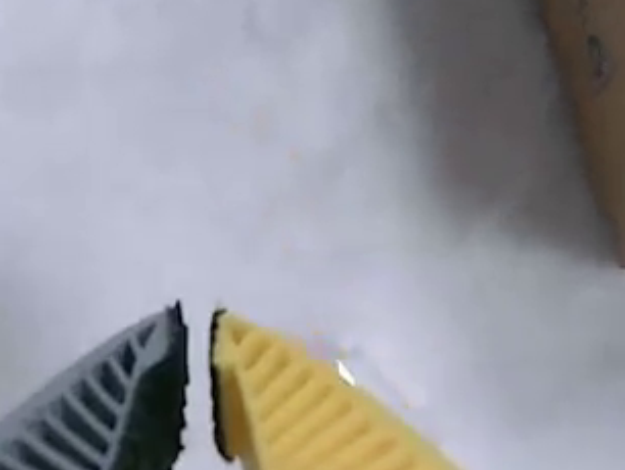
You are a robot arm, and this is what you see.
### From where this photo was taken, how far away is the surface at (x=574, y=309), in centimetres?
18.3

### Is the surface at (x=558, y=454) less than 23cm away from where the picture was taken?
Yes

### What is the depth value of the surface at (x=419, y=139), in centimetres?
18.8

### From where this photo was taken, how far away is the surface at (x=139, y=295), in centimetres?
18.8

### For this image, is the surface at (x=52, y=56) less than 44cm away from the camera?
Yes

